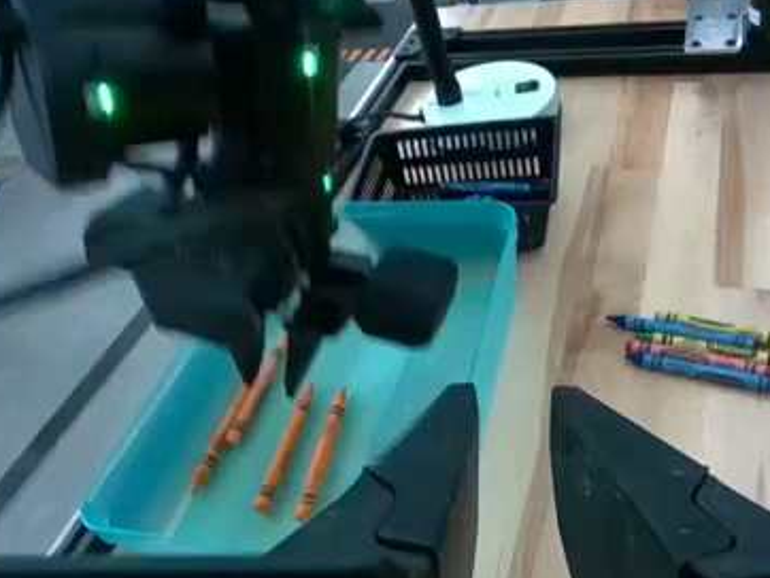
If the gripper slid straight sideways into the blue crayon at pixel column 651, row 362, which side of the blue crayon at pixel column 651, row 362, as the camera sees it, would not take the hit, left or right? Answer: right
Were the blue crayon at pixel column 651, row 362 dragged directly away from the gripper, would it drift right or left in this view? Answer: right
